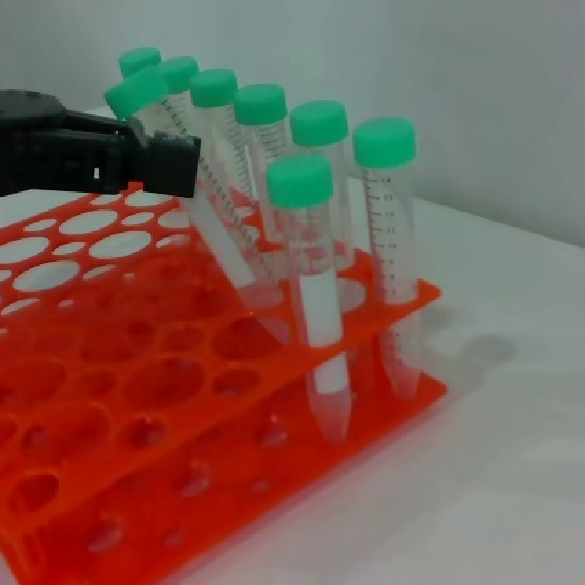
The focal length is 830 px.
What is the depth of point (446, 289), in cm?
40.7
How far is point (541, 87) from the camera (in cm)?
41.6
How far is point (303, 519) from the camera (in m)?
0.290
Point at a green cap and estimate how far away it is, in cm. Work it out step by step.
Position in the image: (383, 141)
Endpoints: (354, 143), (415, 143)
Span in pixels = 415 - 354 = 61 px
Real span: about 2.0 cm
Depth = focal length * real span / span in pixels = 830 * 2.0 / 61 = 27.2 cm
